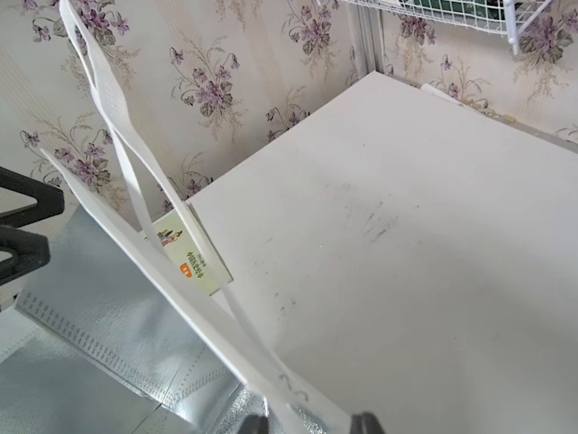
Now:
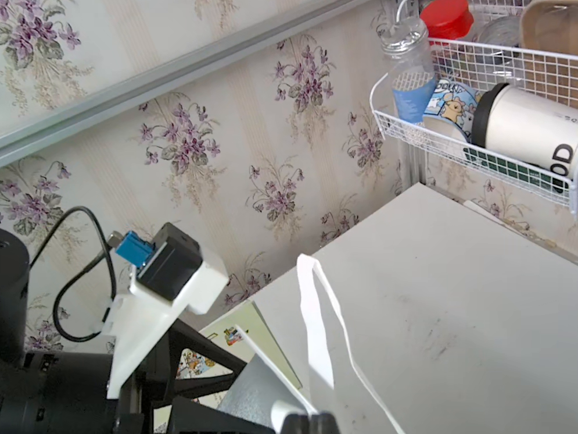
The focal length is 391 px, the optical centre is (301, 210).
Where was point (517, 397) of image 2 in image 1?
[456, 269]
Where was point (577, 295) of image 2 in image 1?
[531, 165]
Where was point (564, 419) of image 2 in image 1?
[503, 287]
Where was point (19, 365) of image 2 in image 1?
moved
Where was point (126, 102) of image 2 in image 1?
out of view
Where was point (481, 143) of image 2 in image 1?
out of view
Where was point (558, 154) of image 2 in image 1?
out of view
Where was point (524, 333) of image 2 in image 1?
[470, 208]
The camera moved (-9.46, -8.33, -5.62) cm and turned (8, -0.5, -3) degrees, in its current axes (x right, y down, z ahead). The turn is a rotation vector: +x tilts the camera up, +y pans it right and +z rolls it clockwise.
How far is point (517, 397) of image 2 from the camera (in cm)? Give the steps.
In image 1: (456, 269)
Lens distortion: small, but non-square pixels can throw off triangulation
Estimated depth ≈ 49.0 cm
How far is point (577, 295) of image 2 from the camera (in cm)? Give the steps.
In image 1: (531, 165)
Lens distortion: small, but non-square pixels can throw off triangulation
Estimated depth ≈ 57.7 cm
